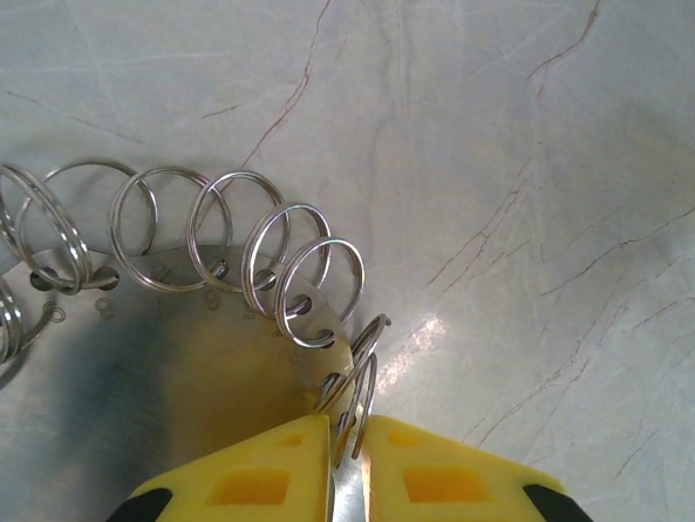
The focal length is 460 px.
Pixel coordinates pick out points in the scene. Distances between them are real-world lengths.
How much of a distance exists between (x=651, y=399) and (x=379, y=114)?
0.112 metres

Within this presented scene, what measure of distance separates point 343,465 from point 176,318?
0.162 feet

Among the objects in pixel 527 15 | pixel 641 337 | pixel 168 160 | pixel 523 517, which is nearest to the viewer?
pixel 523 517

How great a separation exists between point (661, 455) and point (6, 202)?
17.4 centimetres

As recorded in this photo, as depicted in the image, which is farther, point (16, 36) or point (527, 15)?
point (527, 15)

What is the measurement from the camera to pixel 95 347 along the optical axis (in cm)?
8.4

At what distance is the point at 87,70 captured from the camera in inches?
3.11

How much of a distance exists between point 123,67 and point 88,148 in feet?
0.051

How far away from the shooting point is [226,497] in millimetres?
68

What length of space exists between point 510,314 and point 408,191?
40 mm

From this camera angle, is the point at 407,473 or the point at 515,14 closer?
the point at 407,473

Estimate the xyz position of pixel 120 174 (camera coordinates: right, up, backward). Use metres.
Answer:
(-0.041, 0.016, -0.082)

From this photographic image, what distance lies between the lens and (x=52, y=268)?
0.263 feet

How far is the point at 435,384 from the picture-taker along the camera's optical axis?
4.24 inches

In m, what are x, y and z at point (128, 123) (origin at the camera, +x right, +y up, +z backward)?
(-0.039, 0.025, -0.082)

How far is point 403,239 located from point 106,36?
6.8 centimetres

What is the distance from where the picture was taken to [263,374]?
0.094 m

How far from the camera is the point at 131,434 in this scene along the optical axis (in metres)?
0.088

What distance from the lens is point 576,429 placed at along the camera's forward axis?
0.403ft

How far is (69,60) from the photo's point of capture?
0.256ft

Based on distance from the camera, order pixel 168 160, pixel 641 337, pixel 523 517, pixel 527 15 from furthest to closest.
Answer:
1. pixel 641 337
2. pixel 527 15
3. pixel 168 160
4. pixel 523 517

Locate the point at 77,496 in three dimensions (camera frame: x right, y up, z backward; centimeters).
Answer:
(-5.1, -4.5, -8.6)

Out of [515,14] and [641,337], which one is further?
[641,337]
